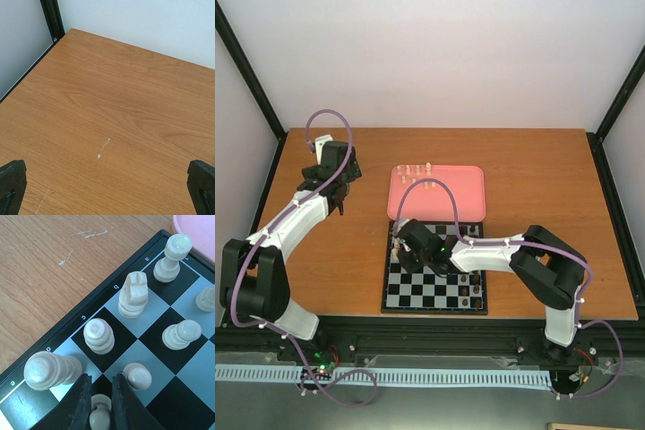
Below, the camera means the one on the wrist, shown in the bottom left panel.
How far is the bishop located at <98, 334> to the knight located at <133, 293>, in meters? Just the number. 0.027
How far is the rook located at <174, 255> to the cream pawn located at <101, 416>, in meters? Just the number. 0.093
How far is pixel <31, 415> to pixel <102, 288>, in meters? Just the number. 0.096
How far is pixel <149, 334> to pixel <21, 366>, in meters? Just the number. 0.087
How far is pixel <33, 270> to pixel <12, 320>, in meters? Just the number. 0.048
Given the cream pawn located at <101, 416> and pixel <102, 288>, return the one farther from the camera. pixel <102, 288>
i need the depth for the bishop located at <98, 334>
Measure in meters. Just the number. 0.075
